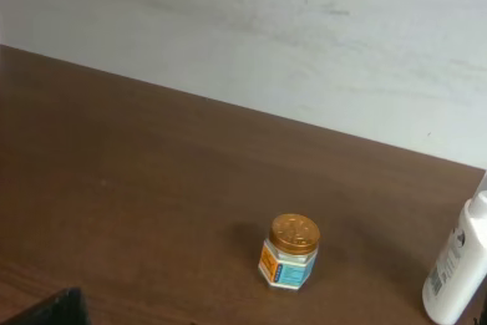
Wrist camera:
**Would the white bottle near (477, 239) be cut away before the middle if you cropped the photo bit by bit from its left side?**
no

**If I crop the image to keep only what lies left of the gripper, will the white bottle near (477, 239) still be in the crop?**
no

